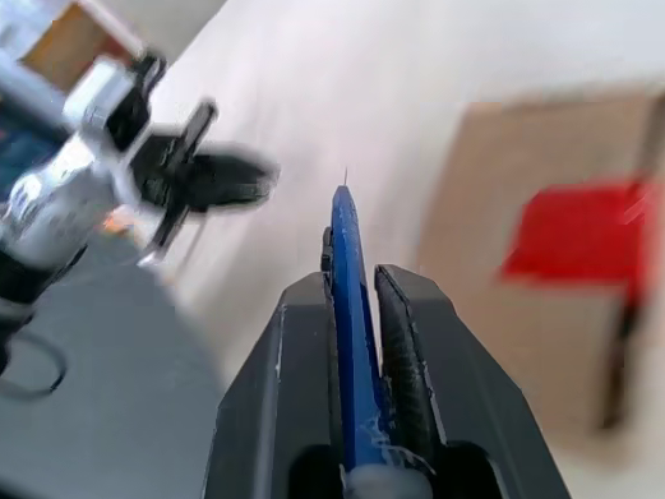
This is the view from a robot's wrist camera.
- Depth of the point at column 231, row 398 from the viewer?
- 6.3 cm
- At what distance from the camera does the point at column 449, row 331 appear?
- 7.2 cm
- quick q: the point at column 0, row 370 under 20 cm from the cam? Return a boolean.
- false
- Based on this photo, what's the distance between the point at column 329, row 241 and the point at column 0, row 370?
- 37.6 cm
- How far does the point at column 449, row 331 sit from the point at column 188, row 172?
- 31.3 cm
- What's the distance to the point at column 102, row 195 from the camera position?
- 35.0 cm
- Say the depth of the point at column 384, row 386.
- 7.0 cm
